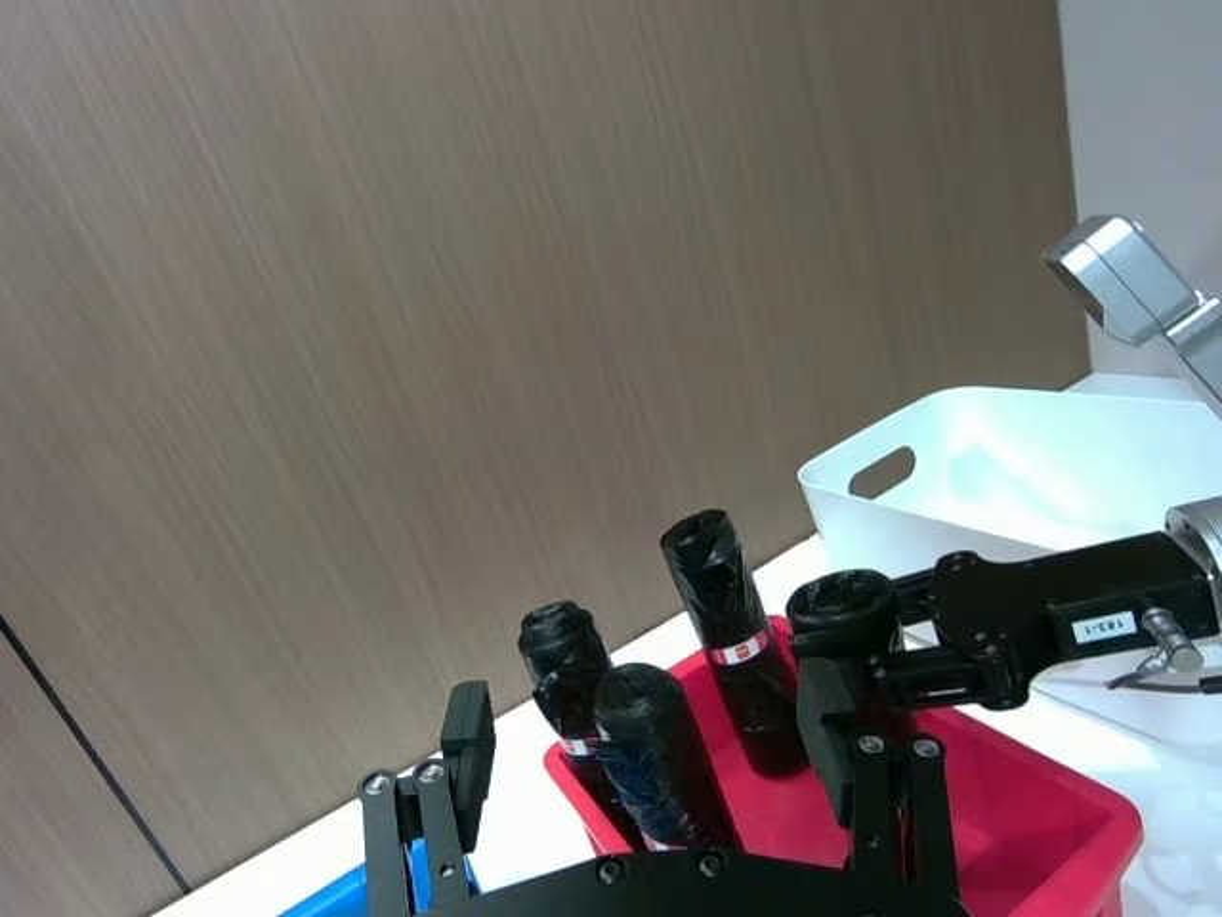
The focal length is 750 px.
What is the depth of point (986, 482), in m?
0.631
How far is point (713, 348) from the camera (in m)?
0.627
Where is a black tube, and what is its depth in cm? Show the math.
Position in the image: (757, 686)
Edges: (688, 516), (792, 771)
Size in pixels = sqrt((792 - 688)**2 + (771 - 516)**2) = 275 px
Physical size ~ 16.2 cm
Distance from the camera = focal length * physical size / size in pixels = 750 * 16.2 / 275 = 44.2 cm
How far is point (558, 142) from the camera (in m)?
0.543
